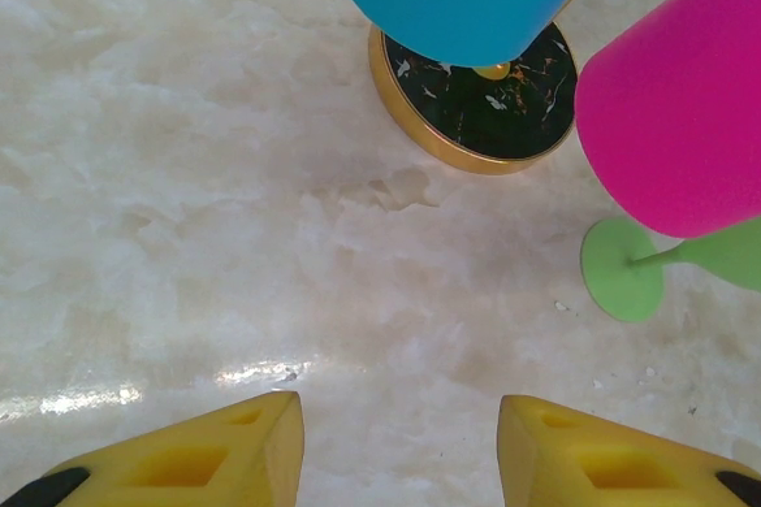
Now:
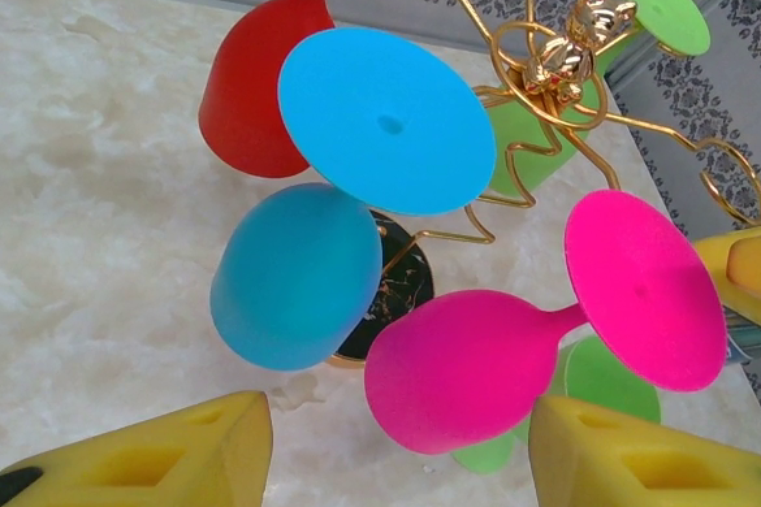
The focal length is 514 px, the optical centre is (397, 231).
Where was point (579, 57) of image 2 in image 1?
out of view
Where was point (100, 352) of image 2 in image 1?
[151, 101]
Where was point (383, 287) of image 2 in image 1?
[516, 73]
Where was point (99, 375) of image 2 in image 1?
[149, 128]
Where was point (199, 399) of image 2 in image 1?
[279, 179]
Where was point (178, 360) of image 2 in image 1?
[253, 126]
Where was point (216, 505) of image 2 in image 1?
on the gripper
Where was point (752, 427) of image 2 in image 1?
out of view
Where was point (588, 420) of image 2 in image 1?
on the gripper
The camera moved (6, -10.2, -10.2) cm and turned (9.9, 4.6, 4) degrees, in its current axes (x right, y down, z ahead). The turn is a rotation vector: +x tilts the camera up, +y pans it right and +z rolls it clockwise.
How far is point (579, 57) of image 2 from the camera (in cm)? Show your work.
Same point in image 1: out of view, so can't triangulate
Depth by eye: about 22.7 cm
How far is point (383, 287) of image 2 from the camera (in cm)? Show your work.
Same point in image 1: (516, 73)
Lens distortion: small
Without the rotation = (516, 73) rotated by (-9.9, -4.6, -4) degrees = (462, 162)
Parallax in y = 162 - 287 = -125 px
Pixels from centre = 162 - 231 = -69 px
Depth = (focal length * move down - pixels from centre * move ahead) / parallax = (514 * (-10.2) - (-69) * (-10.2)) / (-125) = (-5242.8 - 703.8) / (-125) = -5946.6 / (-125) = 47.6 cm
